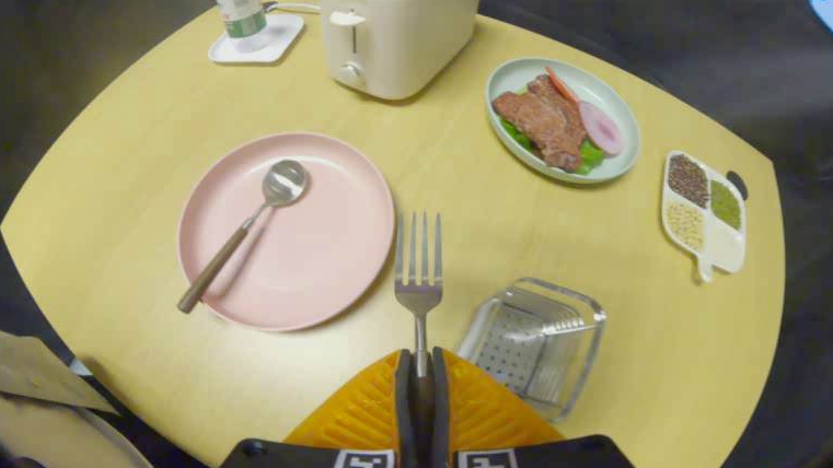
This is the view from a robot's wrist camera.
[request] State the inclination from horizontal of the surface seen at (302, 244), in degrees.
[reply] 0 degrees
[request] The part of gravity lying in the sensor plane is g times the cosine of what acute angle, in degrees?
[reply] 70 degrees
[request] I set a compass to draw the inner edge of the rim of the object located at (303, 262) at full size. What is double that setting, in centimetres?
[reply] 19.8 centimeters
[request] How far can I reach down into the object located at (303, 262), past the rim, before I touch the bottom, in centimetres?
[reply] 2.5 centimeters
